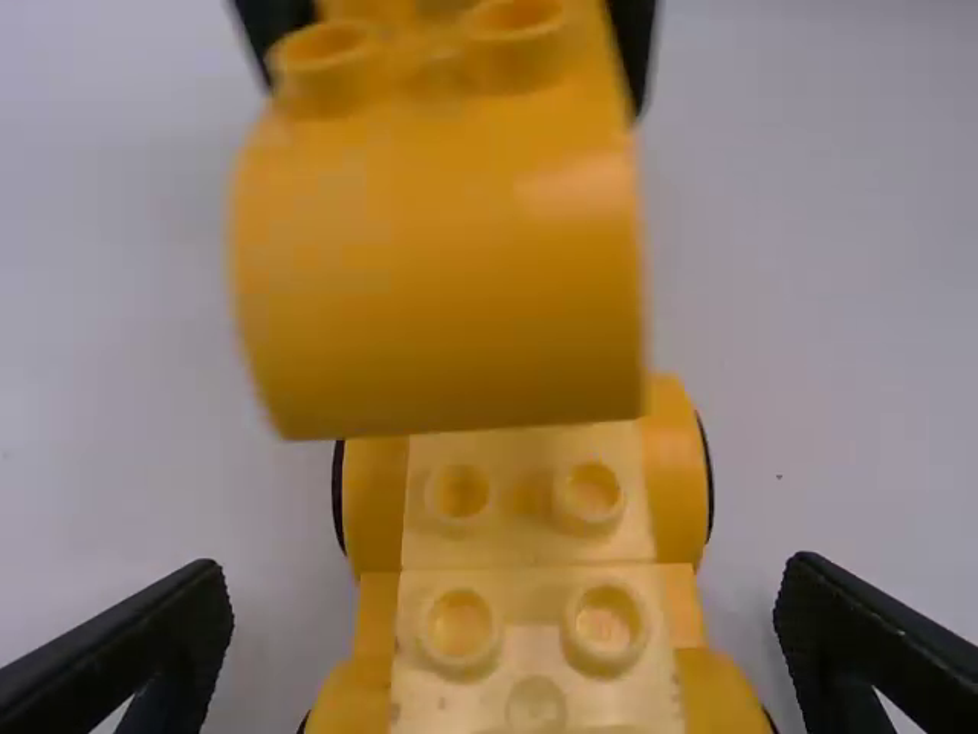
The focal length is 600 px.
Q: fingertip offset to the yellow block at (436,268) in gripper frame, in metres?
=> left 0.005 m, up 0.060 m, back 0.027 m
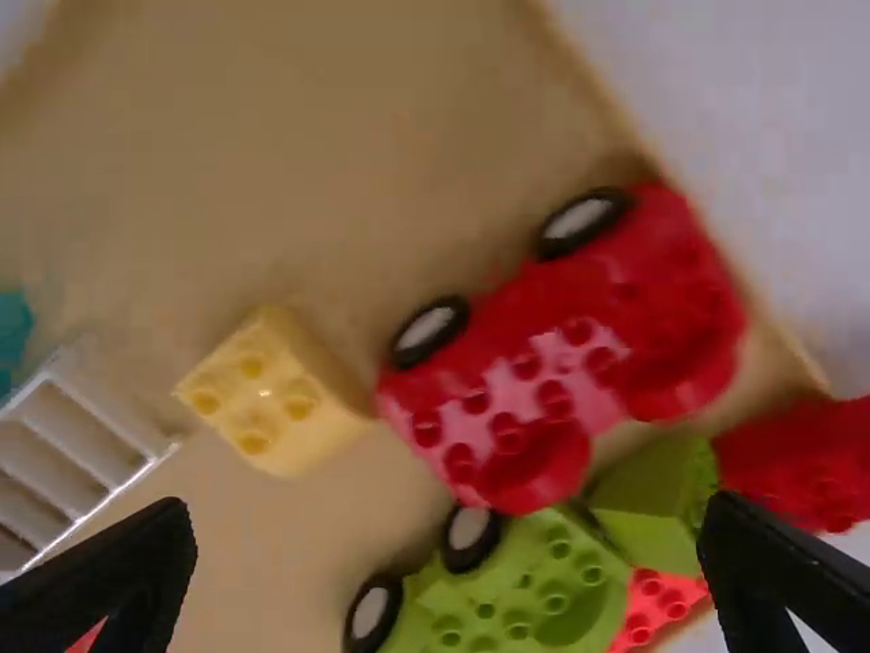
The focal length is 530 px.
Q: fingertip offset to the red car at (620,325) in gripper frame, in metres?
=> right 0.042 m, up 0.016 m, forward 0.048 m
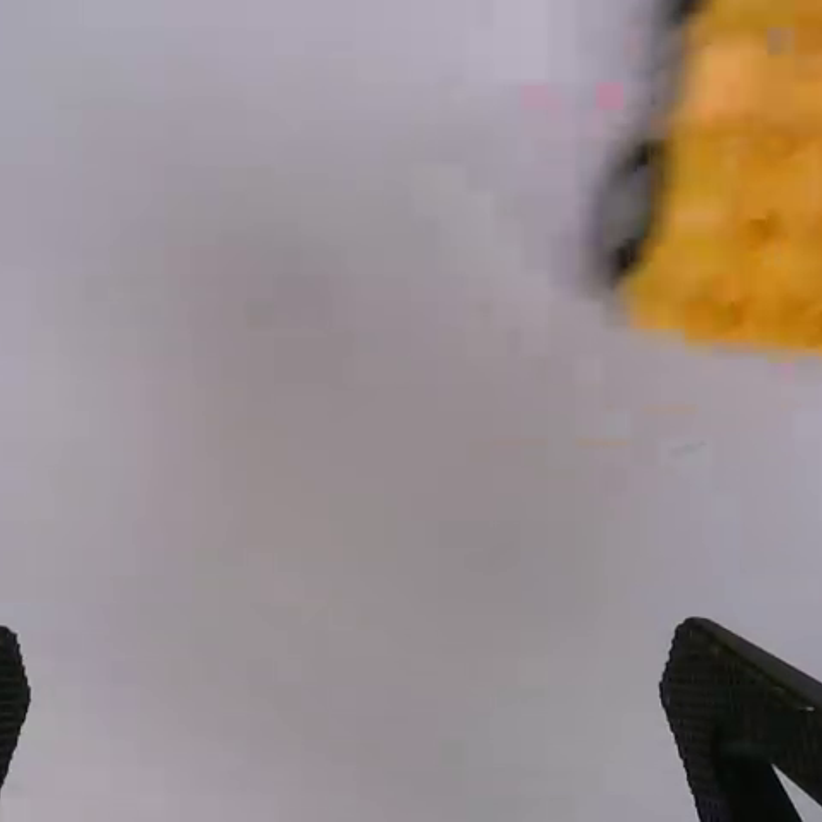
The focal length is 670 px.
Q: fingertip offset to the studded yellow block at (761,252) in gripper frame, in metres?
=> right 0.076 m, up 0.046 m, forward 0.053 m
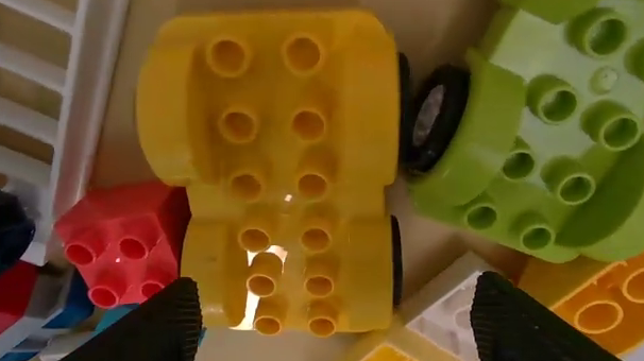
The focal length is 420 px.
Q: fingertip offset to the green block at (552,169) in gripper frame, in metres?
=> right 0.051 m, up 0.024 m, forward 0.017 m
